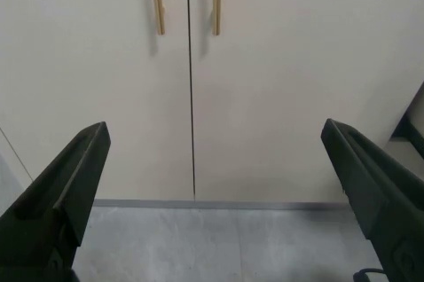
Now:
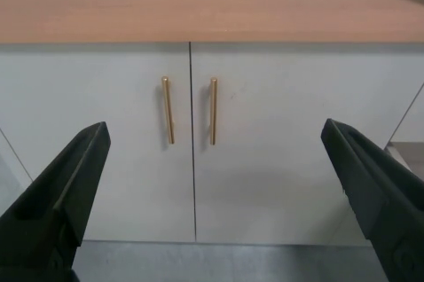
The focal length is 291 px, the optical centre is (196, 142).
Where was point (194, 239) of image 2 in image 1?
[193, 198]
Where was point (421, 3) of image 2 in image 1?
out of view
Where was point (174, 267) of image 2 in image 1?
[168, 229]
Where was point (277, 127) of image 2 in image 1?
[300, 15]
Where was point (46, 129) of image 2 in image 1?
[0, 26]
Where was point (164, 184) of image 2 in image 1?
[154, 113]
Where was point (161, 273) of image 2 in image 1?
[153, 236]
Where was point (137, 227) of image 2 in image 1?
[123, 181]
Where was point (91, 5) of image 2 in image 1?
out of view
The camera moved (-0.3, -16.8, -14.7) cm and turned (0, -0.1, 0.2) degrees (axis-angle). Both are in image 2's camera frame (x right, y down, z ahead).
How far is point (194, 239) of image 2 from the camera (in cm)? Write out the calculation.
Match in image 1: (193, 198)
Lens distortion: small
With the camera's turn undone = (193, 198) rotated by (0, 0.1, -0.2) degrees = (194, 198)
Shift in y = 198 − 239 = -41 px
Pixels from centre = 198 − 142 = 56 px
Depth = (focal length × move down − pixels from centre × move ahead) ÷ shift = (291 × (-16.8) − 56 × (-14.7)) ÷ (-41) = (-4888.8 − (-823.2)) ÷ (-41) = -4065.6 ÷ (-41) = 99.2 cm
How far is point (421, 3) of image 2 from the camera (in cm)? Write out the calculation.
Match in image 1: out of view, so can't triangulate
Depth ≈ 52.8 cm
